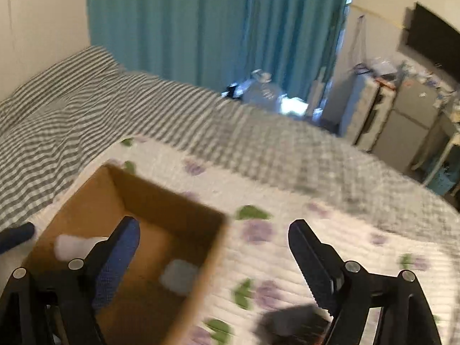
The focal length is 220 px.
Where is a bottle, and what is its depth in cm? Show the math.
Pixel: (263, 94)
Opposite edges: (249, 85), (281, 97)
Size in the image = sqrt((281 - 249)**2 + (97 - 85)**2) = 34 px
True size ~ 24.1 cm
Depth = focal length * true size / size in the image = 220 * 24.1 / 34 = 155.9 cm
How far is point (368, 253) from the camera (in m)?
0.28
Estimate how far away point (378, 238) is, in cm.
29.3
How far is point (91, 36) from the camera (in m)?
0.76
